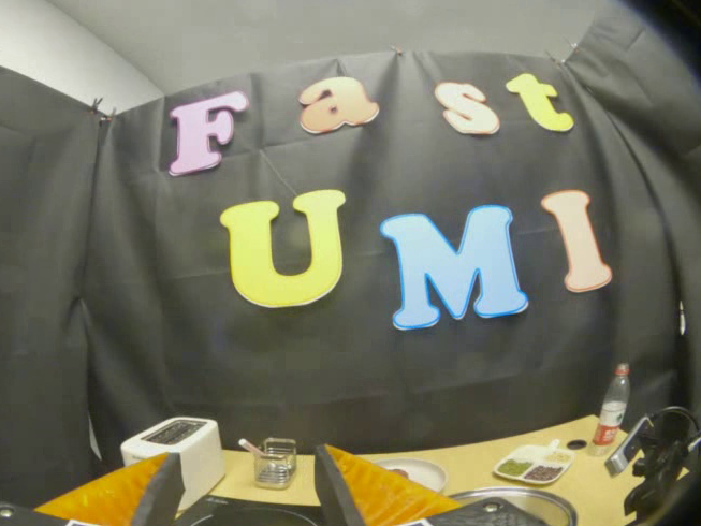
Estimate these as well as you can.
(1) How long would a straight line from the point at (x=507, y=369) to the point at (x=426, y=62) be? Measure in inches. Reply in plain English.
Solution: Roughly 46.4 inches in a straight line.
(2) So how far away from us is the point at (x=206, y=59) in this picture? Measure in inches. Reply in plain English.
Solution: About 80.6 inches from the camera.
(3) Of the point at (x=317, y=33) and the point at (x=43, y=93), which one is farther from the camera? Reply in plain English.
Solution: The point at (x=317, y=33), I'd say.
